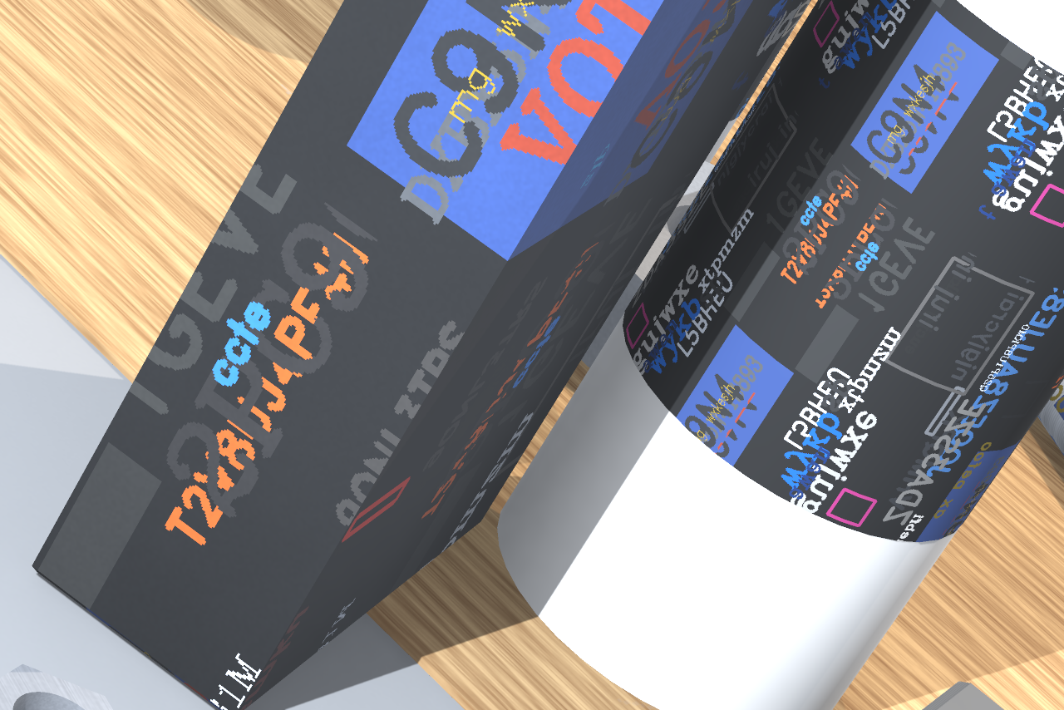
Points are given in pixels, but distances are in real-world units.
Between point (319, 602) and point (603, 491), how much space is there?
2.63 inches

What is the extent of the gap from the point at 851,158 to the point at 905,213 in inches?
0.43

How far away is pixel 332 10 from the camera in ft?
2.198

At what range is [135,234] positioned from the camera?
556 millimetres

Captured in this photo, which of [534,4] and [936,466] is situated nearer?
[534,4]

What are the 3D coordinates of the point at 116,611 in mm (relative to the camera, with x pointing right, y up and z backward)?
(-55, -34, -460)

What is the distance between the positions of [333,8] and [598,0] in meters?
0.264

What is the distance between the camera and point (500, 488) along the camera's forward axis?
1.739ft

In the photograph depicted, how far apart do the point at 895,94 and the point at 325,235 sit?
0.090 m

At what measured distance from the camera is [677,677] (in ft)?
1.684

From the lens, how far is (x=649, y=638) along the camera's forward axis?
51.1 cm

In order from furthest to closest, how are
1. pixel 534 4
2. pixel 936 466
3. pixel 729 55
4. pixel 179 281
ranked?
pixel 179 281
pixel 936 466
pixel 729 55
pixel 534 4

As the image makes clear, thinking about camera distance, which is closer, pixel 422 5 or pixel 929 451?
pixel 422 5

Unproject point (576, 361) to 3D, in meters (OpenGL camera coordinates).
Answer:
(0.007, -0.001, -0.517)

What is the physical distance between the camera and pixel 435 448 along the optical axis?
46.2 cm

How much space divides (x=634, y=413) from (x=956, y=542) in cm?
12.4

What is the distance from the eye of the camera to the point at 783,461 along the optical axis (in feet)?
1.629

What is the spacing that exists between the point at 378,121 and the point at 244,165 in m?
0.172

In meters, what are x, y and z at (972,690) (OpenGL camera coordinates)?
(0.068, -0.052, -0.539)

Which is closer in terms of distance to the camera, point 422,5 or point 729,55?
point 422,5

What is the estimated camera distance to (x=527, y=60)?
41.7 centimetres

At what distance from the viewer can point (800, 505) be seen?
499mm

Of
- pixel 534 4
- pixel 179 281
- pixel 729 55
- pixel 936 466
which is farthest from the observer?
pixel 179 281
